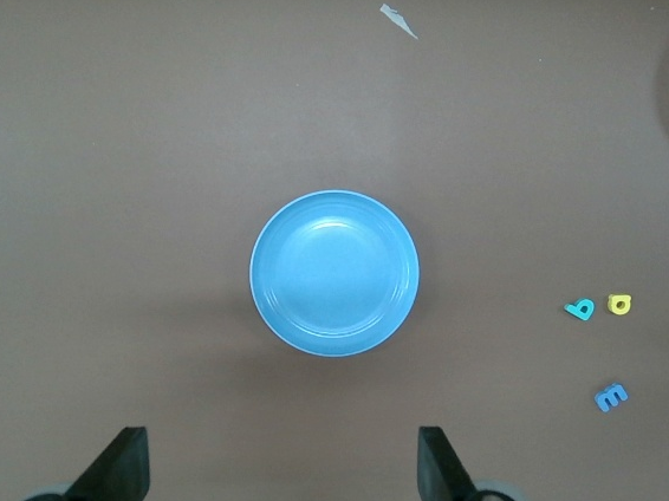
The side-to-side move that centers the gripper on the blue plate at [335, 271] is 1.4 inches right.
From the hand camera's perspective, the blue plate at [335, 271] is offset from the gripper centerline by 0.8 inches up.
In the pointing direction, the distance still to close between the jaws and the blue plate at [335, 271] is 15.4 inches.
